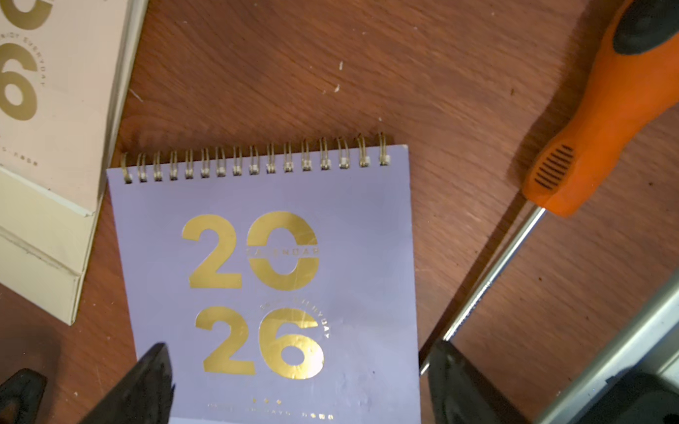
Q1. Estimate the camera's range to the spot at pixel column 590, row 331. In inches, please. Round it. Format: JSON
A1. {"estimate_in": 6}

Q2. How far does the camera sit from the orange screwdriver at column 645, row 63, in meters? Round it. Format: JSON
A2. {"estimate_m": 0.11}

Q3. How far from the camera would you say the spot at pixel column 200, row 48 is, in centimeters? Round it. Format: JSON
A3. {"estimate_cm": 15}

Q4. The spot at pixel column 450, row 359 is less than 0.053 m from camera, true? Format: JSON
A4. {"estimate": false}

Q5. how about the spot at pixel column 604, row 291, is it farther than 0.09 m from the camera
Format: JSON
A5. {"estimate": true}

